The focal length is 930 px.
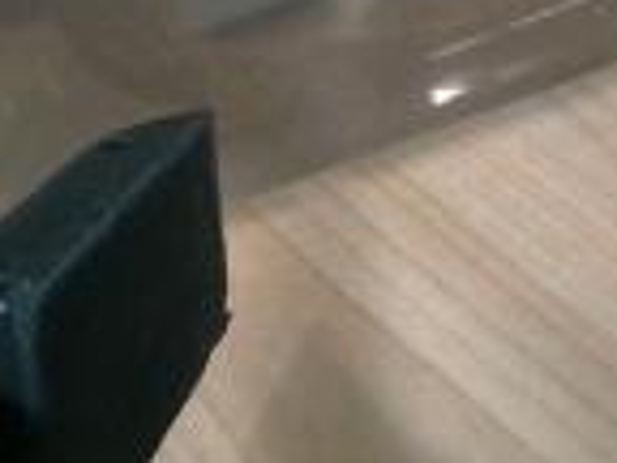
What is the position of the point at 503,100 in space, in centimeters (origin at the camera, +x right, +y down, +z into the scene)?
(2.7, -1.8, 12.6)

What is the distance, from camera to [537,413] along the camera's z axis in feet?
0.349

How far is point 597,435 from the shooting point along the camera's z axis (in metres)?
0.103

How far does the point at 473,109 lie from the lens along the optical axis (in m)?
0.127

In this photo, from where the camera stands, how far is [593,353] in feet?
0.353

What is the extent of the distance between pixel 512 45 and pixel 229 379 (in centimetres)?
5.9

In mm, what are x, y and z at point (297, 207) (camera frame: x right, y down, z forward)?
(-1, -3, 129)

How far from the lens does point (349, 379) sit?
0.116m

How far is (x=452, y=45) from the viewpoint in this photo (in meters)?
0.133

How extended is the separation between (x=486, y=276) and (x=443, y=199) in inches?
0.50

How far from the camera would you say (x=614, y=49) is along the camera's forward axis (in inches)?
4.92

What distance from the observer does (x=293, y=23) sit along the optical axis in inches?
5.45

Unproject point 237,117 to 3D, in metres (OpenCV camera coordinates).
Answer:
(-0.009, -0.016, 0.133)

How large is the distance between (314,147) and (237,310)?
25 mm

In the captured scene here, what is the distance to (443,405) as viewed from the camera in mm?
111

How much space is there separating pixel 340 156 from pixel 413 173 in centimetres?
1.1

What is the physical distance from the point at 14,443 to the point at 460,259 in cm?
6.5
